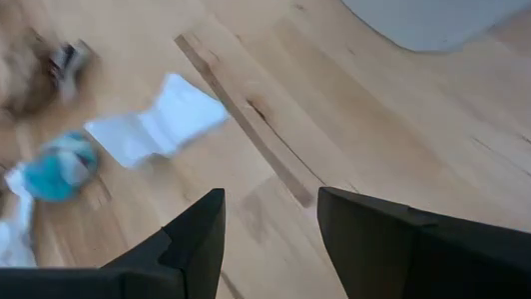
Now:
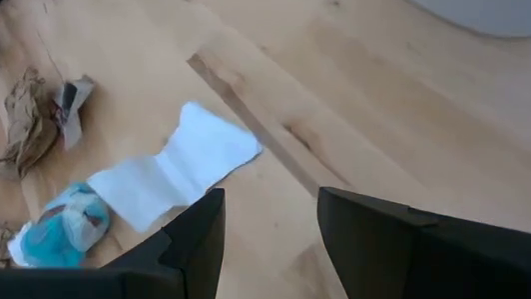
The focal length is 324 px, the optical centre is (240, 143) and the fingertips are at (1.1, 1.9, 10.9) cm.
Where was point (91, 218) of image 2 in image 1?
[82, 160]
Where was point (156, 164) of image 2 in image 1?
[139, 120]
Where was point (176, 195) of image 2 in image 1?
[155, 146]
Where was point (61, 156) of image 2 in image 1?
[55, 108]
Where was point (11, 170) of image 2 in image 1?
[7, 116]
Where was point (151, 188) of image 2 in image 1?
[135, 137]
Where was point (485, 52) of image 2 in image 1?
[402, 61]
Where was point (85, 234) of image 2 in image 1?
[76, 172]
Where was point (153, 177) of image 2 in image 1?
[137, 130]
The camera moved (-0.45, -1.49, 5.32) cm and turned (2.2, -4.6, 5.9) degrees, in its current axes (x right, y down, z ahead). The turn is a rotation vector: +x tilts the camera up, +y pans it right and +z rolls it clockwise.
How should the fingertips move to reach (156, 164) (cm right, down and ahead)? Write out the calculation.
In image 1: (139, 120)
Lens distortion: small
With the camera's turn undone = (139, 120) rotated by (-2.2, 4.6, -5.9) degrees = (166, 142)
Parallax in y = 142 - 164 = -22 px
Pixels from centre = 142 - 143 = -1 px
Depth = (focal length * move down - pixels from centre * move ahead) / parallax = (324 * (-1.49) - (-1) * 5.32) / (-22) = (-482.76 - (-5.32)) / (-22) = -477.44 / (-22) = 21.7 cm
Right of the camera = (x - centre x) * depth / focal length = (156 - 240) * 21.7 / 324 = -5.6 cm
Down from the camera = (y - centre y) * depth / focal length = (164 - 143) * 21.7 / 324 = 1.4 cm
Offset = (right, down, depth) - fingertips = (-5.6, 1.4, 21.7) - (1.1, 1.9, 10.9) = (-6.7, -0.5, 10.8) cm
Between the fingers? no
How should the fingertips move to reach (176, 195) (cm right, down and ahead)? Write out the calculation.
In image 1: (155, 146)
Lens distortion: small
With the camera's turn undone = (155, 146) rotated by (-2.2, 4.6, -5.9) degrees = (184, 166)
Parallax in y = 166 - 195 = -29 px
Pixels from centre = 166 - 143 = 23 px
Depth = (focal length * move down - pixels from centre * move ahead) / parallax = (324 * (-1.49) - 23 * 5.32) / (-29) = (-482.76 - 122.36) / (-29) = -605.12 / (-29) = 20.9 cm
Right of the camera = (x - centre x) * depth / focal length = (176 - 240) * 20.9 / 324 = -4.1 cm
Down from the camera = (y - centre y) * depth / focal length = (195 - 143) * 20.9 / 324 = 3.4 cm
Offset = (right, down, depth) - fingertips = (-4.1, 3.4, 20.9) - (1.1, 1.9, 10.9) = (-5.2, 1.5, 10.0) cm
Between the fingers? no
